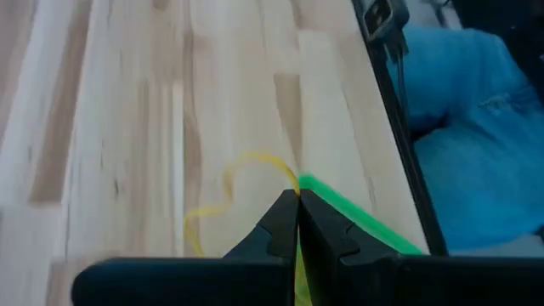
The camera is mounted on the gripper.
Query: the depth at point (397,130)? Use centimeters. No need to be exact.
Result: I'd estimate 32 cm.
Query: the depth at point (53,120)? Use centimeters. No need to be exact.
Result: I'd estimate 22 cm.
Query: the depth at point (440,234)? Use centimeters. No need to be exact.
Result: I'd estimate 28 cm.
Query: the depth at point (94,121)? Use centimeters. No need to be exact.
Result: I'd estimate 23 cm.
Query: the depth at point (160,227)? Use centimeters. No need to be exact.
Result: I'd estimate 21 cm.
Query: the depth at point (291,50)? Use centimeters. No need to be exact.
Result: I'd estimate 32 cm.
